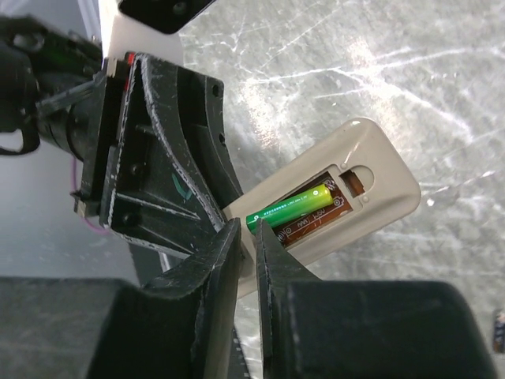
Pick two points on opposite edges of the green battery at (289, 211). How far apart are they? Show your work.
Actual size ≈ 1.0 cm
Edge pixels: (285, 200), (293, 220)
Apparent size = √((293 - 285)² + (220 - 200)²) = 22 px
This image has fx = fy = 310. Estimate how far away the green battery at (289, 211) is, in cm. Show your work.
Depth = focal length · actual size / apparent size = 310 · 1.0 / 22 = 14.1 cm
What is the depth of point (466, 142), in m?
0.299
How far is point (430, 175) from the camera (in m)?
0.309
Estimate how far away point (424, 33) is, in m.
0.313
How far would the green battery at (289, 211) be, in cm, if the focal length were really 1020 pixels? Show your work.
Depth = focal length · actual size / apparent size = 1020 · 1.0 / 22 = 46.4 cm
